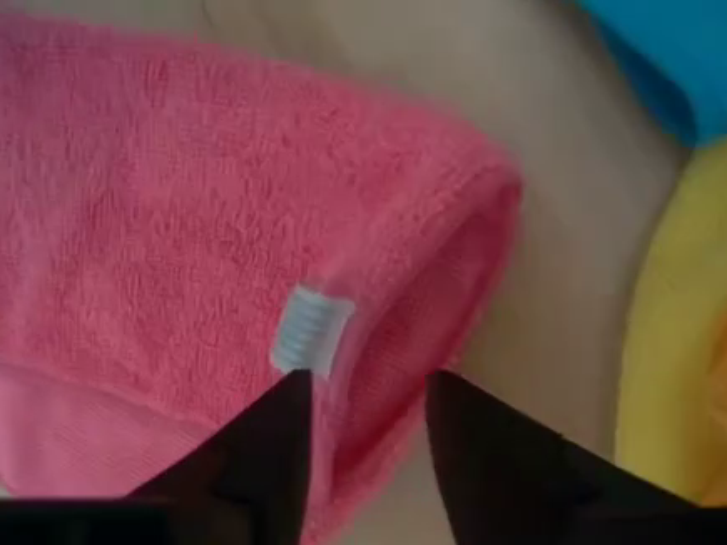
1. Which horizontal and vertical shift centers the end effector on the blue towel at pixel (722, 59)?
0.069 m right and 0.065 m up
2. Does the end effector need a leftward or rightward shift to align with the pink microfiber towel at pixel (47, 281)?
Left
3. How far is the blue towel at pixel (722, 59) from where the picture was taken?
0.109 m
